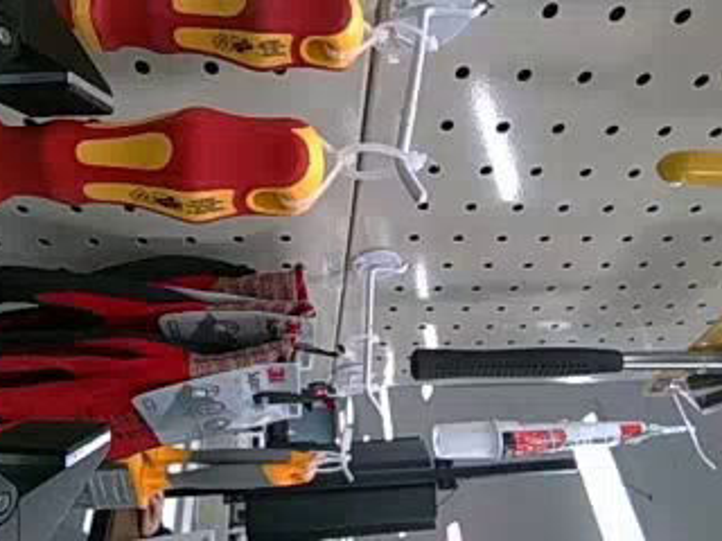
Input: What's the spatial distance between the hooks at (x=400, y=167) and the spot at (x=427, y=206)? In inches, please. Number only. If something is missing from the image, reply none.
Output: 6.0
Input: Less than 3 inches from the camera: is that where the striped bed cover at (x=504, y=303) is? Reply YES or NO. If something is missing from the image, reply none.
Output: none
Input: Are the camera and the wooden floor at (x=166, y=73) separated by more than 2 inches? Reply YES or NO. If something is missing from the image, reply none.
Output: none
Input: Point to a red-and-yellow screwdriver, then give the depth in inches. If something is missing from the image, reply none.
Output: (x=136, y=165), 4.9 inches
